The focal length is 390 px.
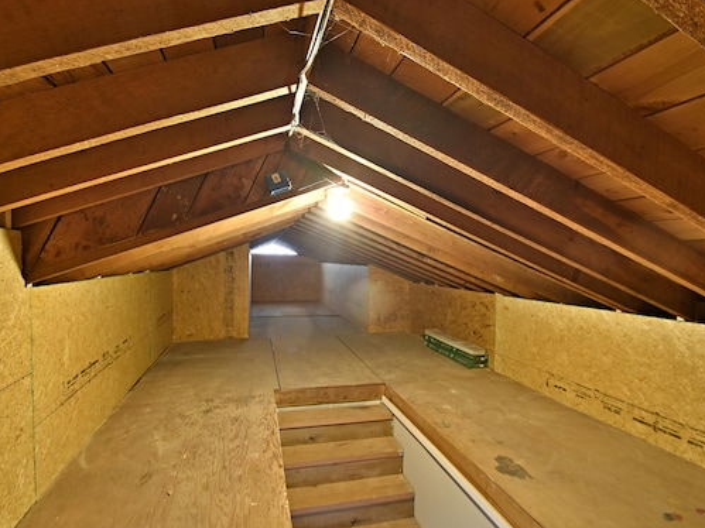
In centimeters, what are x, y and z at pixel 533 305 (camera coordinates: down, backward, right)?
(40, -358, 174)

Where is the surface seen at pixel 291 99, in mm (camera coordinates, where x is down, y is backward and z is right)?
(-673, -1626, -244)

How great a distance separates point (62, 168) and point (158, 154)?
31cm

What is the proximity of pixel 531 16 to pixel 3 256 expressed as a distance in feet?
7.01

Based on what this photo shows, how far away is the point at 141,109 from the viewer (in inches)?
45.8

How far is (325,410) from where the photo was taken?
3.60 meters

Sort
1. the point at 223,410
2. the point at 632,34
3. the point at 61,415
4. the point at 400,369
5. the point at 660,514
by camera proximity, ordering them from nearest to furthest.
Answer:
the point at 632,34 < the point at 660,514 < the point at 61,415 < the point at 223,410 < the point at 400,369

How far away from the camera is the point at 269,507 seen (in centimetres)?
206

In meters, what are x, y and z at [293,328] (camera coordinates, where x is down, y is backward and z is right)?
(1.12, -6.67, -1.00)

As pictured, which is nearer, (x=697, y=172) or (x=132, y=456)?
(x=697, y=172)

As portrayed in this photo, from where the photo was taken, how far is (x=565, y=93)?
1010 millimetres

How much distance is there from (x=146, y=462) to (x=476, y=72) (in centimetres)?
280

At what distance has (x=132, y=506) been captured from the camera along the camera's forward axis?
2064mm

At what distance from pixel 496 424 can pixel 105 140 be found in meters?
2.92

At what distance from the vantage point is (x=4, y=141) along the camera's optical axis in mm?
1070

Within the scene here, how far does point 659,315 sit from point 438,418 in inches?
66.2

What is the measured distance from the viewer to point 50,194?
56.1 inches

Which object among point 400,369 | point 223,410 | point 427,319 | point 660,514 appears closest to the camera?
point 660,514

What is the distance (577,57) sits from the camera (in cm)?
97

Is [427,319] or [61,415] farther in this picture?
[427,319]

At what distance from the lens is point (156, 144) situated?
4.89ft

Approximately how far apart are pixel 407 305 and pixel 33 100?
5.59m

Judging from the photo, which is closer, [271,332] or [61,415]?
[61,415]
